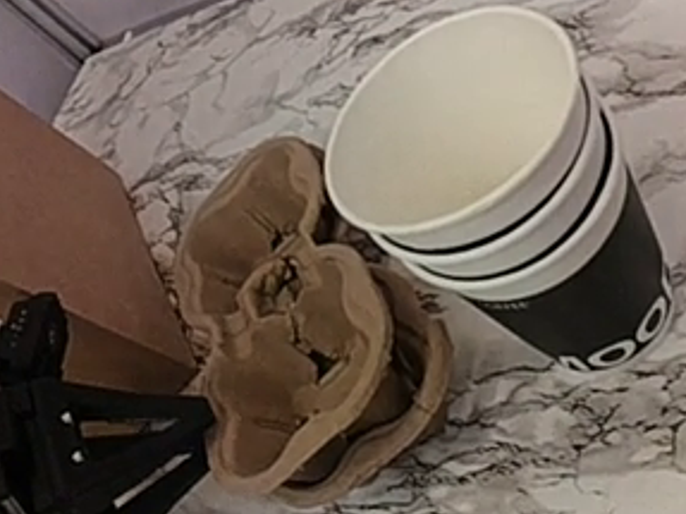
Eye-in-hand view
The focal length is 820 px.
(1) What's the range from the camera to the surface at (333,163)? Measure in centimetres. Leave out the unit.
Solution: 27.1
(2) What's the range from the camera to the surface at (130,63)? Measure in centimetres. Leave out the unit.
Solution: 78.9
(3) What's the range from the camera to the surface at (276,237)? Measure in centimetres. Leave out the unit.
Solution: 47.7
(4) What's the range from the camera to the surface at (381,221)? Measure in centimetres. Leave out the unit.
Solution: 25.7
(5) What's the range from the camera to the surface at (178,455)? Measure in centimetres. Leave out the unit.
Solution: 34.4
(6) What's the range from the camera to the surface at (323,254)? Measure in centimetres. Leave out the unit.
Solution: 37.5
